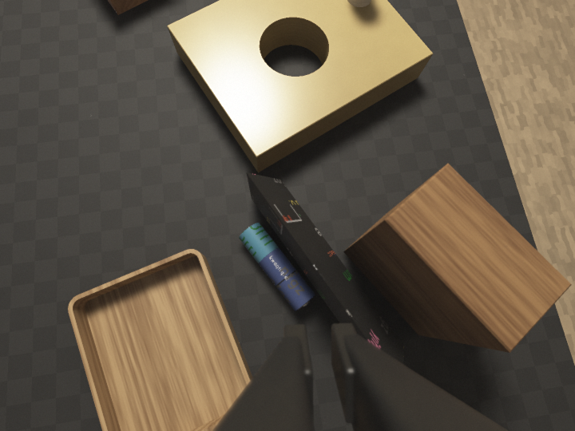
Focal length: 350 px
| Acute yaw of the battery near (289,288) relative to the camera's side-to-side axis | 52 degrees |
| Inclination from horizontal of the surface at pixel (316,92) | 0 degrees |
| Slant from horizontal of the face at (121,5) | 90 degrees |
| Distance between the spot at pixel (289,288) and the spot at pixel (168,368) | 0.10m |
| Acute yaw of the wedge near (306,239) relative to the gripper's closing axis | 56 degrees |
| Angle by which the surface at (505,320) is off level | 0 degrees |
